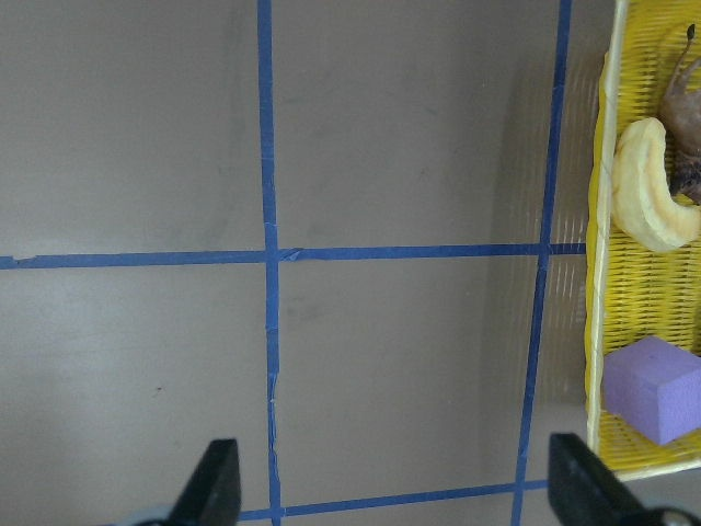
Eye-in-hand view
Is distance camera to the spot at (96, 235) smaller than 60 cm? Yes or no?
yes

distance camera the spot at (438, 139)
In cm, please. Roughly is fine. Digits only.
40

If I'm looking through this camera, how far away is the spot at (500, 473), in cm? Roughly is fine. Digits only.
49

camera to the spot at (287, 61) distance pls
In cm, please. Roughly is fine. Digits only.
37

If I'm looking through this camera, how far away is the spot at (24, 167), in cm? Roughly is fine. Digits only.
36

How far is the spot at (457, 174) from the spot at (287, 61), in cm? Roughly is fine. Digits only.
16

